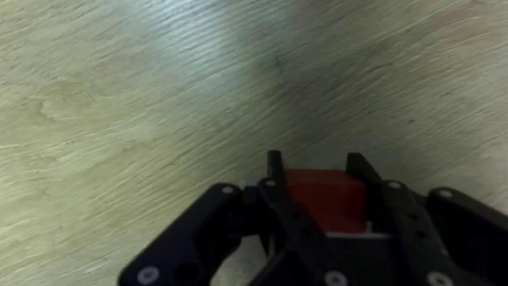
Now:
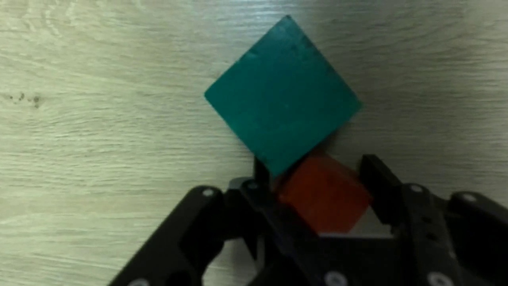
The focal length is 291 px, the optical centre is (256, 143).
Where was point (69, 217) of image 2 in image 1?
out of view
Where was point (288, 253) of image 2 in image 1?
on the gripper
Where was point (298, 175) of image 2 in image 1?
moved
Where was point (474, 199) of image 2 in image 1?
on the gripper
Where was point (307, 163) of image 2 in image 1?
moved
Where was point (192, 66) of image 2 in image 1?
hidden
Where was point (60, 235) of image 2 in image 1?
out of view
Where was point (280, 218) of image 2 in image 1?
on the gripper
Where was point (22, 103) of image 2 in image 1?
out of view
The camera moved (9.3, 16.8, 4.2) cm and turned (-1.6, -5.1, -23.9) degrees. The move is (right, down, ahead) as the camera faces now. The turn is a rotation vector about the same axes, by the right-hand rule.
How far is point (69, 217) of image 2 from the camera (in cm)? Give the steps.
Match in image 1: out of view, so can't triangulate
Estimated depth ~ 20.1 cm
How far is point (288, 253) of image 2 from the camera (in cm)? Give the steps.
Match in image 1: it moves with the camera, so can't triangulate
Estimated depth ~ 8.0 cm
